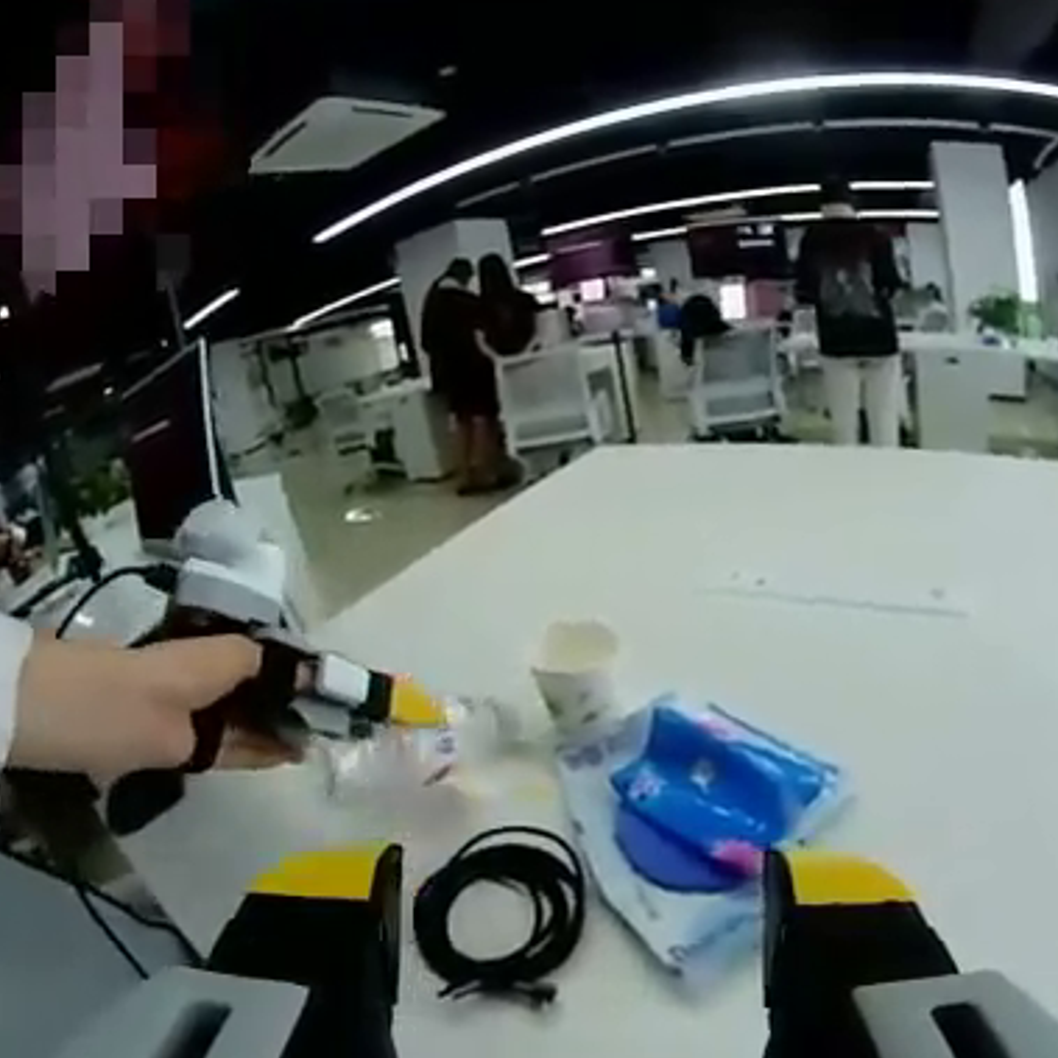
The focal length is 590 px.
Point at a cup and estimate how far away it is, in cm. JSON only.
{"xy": [576, 660], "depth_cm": 45.1}
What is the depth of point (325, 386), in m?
5.223
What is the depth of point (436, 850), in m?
0.378
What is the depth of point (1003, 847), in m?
0.272
